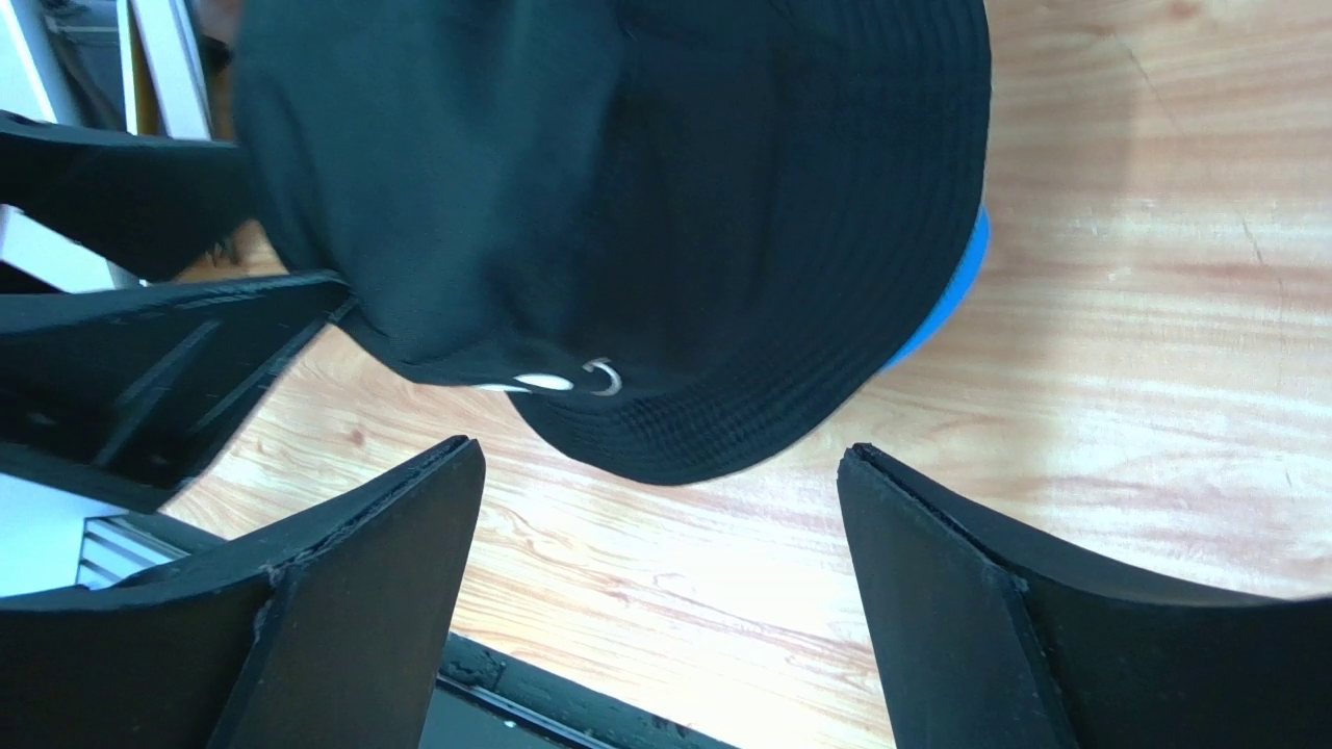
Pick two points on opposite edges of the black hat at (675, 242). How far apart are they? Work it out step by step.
Actual span ≈ 20.6 cm
Opposite edges: (272, 242), (967, 242)
Apparent span = 967 − 272 = 695 px
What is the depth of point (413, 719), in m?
0.112
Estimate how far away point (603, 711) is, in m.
0.406
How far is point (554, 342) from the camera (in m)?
0.170
